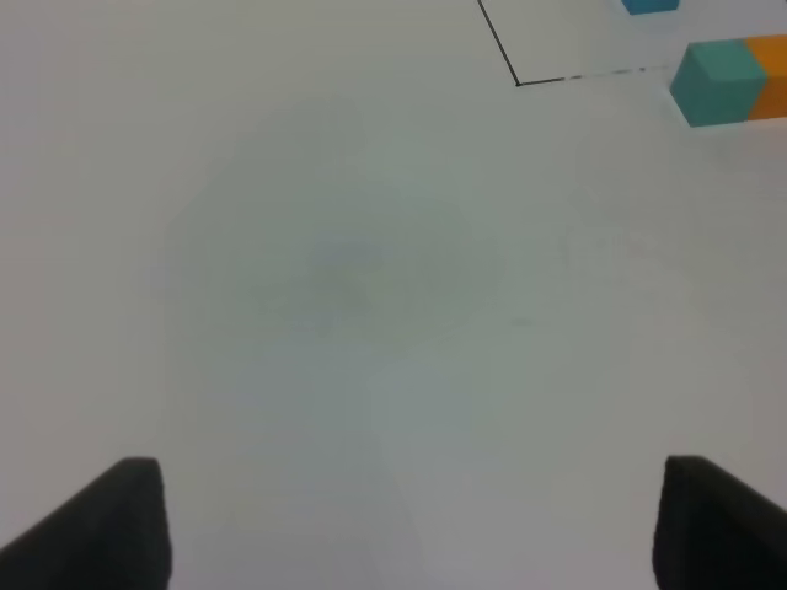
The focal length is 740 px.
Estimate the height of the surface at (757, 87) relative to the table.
0.029 meters
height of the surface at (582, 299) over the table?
0.000 meters
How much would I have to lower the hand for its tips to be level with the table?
0.226 meters
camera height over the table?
0.344 meters
